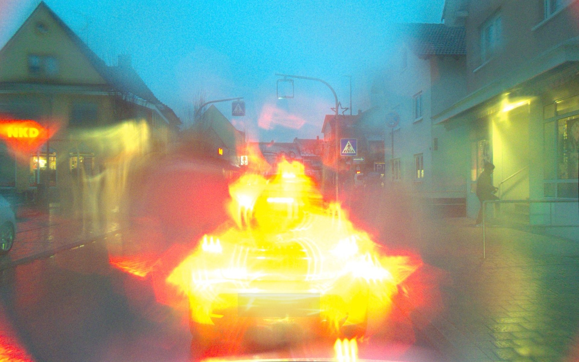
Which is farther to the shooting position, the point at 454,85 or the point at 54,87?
the point at 54,87

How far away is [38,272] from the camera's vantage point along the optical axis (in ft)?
27.2

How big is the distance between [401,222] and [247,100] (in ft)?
51.0

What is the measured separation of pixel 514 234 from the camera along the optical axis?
443 inches

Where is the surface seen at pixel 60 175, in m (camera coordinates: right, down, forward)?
(-16.11, -0.18, 33.58)

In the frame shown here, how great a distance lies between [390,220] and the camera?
16755 millimetres

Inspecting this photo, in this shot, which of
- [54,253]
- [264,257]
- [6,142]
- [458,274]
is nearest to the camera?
[264,257]

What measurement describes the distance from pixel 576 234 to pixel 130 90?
15.6 meters

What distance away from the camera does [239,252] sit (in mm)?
4253

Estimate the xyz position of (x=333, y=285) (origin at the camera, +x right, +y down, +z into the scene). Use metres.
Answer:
(0.34, 0.88, 4.19)

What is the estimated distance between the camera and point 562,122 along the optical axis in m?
11.5

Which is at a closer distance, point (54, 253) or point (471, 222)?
point (54, 253)

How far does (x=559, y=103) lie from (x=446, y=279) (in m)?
6.41

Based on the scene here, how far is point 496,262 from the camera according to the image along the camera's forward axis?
818 cm

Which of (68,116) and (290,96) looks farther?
(68,116)

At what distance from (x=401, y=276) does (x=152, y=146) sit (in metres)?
29.6

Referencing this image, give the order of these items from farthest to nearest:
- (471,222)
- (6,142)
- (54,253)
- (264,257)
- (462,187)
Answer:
1. (6,142)
2. (462,187)
3. (471,222)
4. (54,253)
5. (264,257)

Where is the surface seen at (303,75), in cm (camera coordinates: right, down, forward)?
(44, -441, 2209)

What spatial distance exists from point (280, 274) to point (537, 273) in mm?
4863

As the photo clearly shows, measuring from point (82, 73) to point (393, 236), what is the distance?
2894 cm

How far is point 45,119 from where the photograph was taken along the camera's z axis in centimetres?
3350

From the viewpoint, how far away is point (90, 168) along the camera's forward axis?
110ft

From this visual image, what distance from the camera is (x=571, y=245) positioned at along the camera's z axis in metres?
9.64
